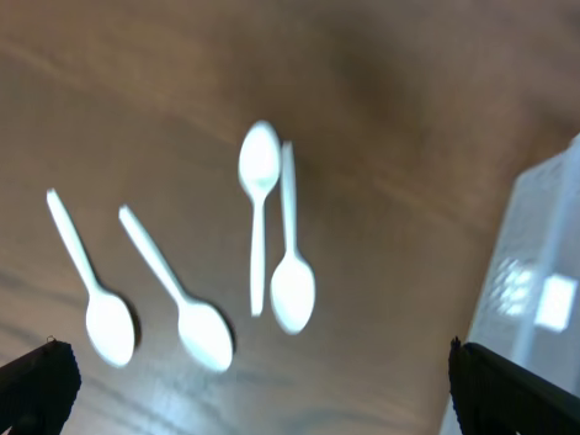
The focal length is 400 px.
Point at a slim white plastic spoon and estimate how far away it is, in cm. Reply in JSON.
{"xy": [260, 158], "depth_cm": 36.3}
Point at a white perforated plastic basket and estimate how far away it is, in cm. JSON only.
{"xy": [560, 319], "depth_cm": 35.7}
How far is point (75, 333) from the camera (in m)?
0.353
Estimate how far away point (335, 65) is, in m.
0.389
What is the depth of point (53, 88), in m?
0.382
